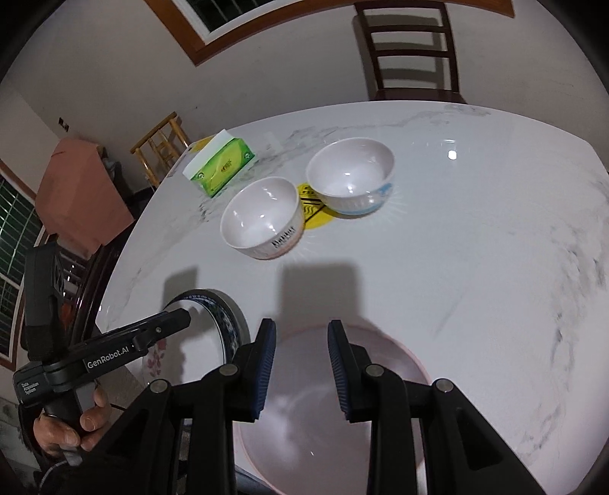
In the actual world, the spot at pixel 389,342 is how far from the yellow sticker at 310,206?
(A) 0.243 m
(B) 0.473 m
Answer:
A
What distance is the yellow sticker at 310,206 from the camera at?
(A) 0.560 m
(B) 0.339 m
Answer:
B
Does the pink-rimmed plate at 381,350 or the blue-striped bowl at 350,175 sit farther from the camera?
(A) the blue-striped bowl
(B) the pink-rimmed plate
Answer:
A
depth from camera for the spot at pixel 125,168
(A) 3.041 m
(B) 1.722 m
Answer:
B
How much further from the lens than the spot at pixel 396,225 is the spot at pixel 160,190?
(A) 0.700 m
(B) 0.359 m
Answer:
B
